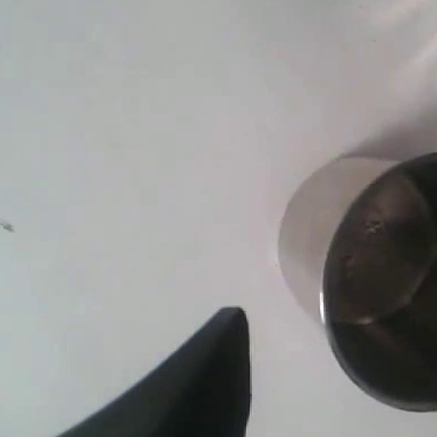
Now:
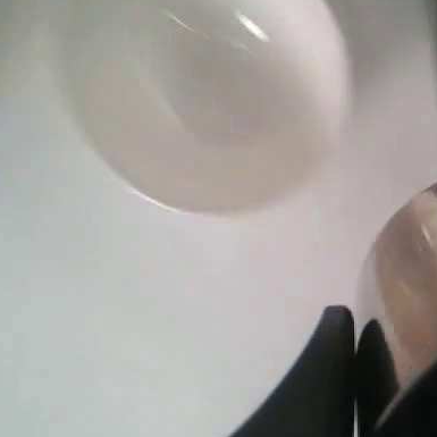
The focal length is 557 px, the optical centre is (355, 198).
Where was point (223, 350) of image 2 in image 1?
[29, 33]
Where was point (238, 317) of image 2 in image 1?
out of view
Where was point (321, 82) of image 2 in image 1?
out of view
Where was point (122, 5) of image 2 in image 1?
out of view
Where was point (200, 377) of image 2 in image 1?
out of view
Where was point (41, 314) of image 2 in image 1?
out of view
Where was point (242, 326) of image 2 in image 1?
[66, 12]
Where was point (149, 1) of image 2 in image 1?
out of view
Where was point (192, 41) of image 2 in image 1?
out of view
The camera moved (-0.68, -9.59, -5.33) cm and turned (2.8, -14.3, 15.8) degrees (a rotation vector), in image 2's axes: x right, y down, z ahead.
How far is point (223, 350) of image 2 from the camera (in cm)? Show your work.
Same point in image 1: (29, 33)
Lens distortion: small
With the camera's turn undone = (29, 33) rotated by (-2.8, 14.3, -15.8) degrees = (171, 144)
Disparity in y = 144 - 350 = -206 px
Pixels from centre = 144 - 198 = -54 px
Depth = (focal length * move down - pixels from centre * move ahead) / disparity = (557 * (-9.59) - (-54) * (-5.33)) / (-206) = (-5341.63 - 287.82) / (-206) = -5629.45 / (-206) = 27.3 cm
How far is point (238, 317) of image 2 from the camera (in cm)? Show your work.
Same point in image 1: out of view, so can't triangulate
Estimated depth: about 27.7 cm
